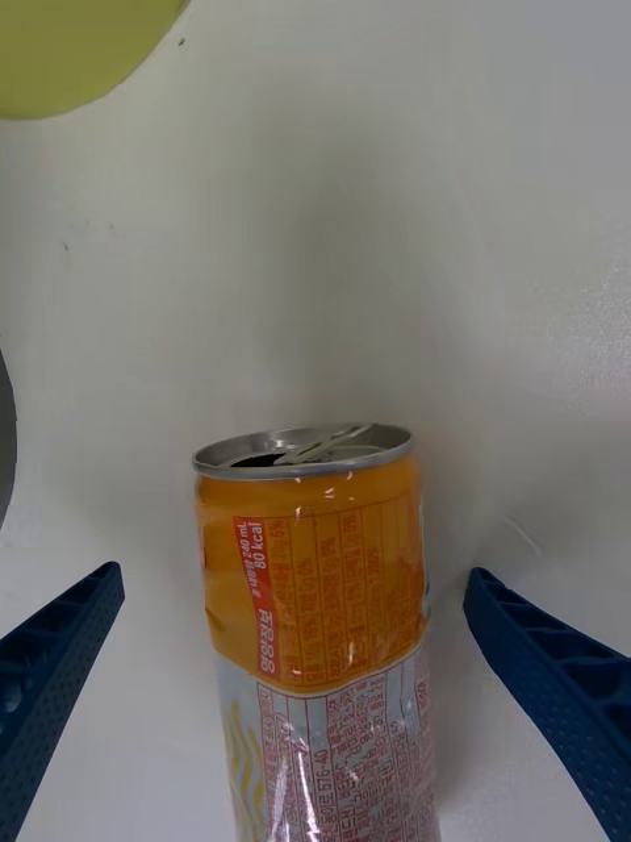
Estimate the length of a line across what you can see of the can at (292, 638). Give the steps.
Real size ~ 4.7 cm
Opposite edges: (214, 644), (425, 630)
Size in the image = sqrt((425 - 214)**2 + (644 - 630)**2) = 211 px
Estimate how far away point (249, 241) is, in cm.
14.7
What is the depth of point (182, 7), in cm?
14.3
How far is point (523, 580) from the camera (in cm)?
13.3
